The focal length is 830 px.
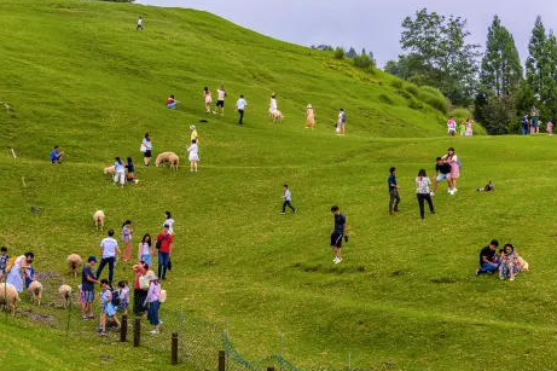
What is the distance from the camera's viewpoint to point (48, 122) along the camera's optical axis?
227ft

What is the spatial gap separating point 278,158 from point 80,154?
15.6 meters

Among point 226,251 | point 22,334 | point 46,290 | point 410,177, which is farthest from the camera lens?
point 410,177

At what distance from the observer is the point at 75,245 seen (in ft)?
160

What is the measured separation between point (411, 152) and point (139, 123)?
23805 mm

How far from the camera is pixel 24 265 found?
37621mm

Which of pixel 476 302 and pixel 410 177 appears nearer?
pixel 476 302

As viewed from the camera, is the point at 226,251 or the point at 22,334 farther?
the point at 226,251

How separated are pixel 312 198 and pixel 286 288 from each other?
14816mm

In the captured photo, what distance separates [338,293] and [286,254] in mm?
7151

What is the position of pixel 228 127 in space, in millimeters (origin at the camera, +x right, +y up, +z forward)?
(-4510, 5281, 75397)

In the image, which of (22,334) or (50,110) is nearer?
(22,334)

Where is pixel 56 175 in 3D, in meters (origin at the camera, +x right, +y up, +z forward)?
(-15.76, 0.68, 58.59)

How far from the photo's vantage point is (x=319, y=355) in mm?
33162

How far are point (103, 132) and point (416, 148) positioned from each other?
2606cm

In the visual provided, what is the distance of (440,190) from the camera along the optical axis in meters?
52.5

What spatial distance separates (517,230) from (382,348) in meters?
12.9

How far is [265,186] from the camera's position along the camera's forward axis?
2328 inches

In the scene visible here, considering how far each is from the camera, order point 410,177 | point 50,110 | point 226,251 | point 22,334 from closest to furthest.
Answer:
point 22,334 < point 226,251 < point 410,177 < point 50,110

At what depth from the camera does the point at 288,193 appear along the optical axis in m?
52.9

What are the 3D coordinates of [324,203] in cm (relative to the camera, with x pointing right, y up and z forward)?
(300, -118, 5425)

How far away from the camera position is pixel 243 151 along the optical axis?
2695 inches

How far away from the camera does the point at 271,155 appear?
67600 millimetres
